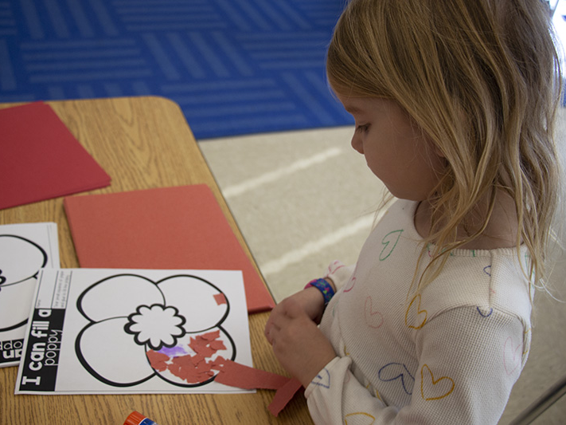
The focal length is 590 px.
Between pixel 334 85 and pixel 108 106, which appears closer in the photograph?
pixel 334 85

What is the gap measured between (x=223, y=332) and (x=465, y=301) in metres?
0.30

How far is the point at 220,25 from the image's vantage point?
10.3 ft

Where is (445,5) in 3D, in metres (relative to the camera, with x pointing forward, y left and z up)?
(0.54, -0.15, 0.19)

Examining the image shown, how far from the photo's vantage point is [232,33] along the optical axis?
10.2 ft

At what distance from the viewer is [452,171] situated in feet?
1.86

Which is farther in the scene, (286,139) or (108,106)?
(286,139)

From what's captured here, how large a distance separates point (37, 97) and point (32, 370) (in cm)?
196

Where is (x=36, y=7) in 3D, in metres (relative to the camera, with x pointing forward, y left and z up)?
(2.98, 1.26, 1.05)

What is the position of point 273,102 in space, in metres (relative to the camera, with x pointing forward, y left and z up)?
(2.65, 0.04, 0.50)

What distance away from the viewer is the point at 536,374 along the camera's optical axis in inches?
44.0

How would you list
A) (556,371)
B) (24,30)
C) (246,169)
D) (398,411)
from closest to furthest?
(398,411) → (556,371) → (246,169) → (24,30)

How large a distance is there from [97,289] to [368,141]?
0.38 metres

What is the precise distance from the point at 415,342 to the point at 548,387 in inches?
24.2

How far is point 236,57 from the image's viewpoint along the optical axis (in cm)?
291

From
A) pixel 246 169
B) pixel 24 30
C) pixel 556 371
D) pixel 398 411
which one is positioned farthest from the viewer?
pixel 24 30

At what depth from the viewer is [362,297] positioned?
2.20ft

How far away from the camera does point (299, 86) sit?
111 inches

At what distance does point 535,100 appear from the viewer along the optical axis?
55 centimetres

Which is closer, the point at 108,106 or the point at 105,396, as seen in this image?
the point at 105,396

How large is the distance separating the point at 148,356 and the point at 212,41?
2568 millimetres

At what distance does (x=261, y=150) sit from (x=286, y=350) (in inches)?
67.4

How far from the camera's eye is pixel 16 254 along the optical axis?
2.50ft
